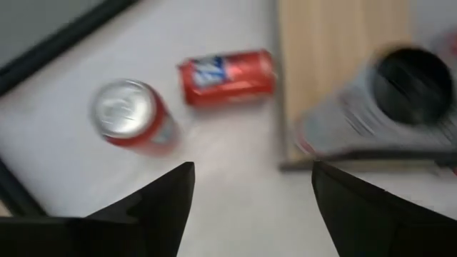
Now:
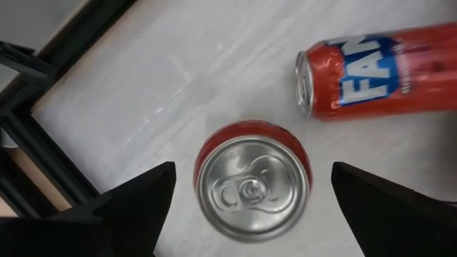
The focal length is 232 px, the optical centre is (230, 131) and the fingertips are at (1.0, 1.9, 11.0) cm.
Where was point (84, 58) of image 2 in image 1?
[24, 85]
